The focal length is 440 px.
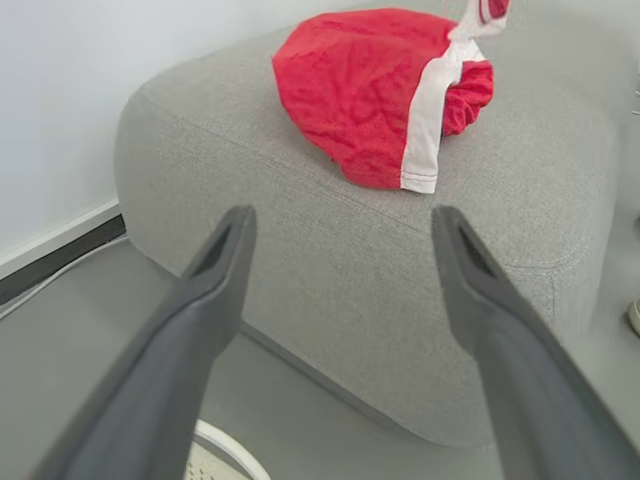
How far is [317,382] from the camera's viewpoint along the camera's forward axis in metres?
0.551

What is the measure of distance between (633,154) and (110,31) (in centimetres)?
117.8

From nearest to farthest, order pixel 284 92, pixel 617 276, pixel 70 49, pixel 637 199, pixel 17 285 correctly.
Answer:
pixel 284 92, pixel 70 49, pixel 17 285, pixel 617 276, pixel 637 199

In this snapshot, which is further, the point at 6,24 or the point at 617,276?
the point at 617,276

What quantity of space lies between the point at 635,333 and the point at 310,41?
644mm

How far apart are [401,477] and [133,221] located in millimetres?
414

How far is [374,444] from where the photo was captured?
0.501m

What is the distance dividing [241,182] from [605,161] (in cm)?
37.0

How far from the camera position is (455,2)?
0.763 m

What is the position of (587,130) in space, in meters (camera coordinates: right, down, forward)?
(0.286, -0.116, 0.453)

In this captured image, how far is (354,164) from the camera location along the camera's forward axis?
34.7 cm

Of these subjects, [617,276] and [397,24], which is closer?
[397,24]

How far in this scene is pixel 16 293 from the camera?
59.2 centimetres

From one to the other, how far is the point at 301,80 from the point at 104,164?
0.409 metres

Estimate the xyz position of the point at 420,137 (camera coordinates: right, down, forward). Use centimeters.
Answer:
(7.4, -7.7, 32.1)

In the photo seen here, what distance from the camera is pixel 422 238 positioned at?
0.339 meters

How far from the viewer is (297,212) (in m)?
0.380

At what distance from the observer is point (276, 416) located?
0.520 metres

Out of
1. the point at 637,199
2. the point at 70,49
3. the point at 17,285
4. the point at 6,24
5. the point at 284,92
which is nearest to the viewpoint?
the point at 284,92

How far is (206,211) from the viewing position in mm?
436

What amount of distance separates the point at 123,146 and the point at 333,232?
275mm

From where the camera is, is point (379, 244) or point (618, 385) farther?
point (618, 385)

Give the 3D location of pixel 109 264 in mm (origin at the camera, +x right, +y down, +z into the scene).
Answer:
(-310, 36, 654)
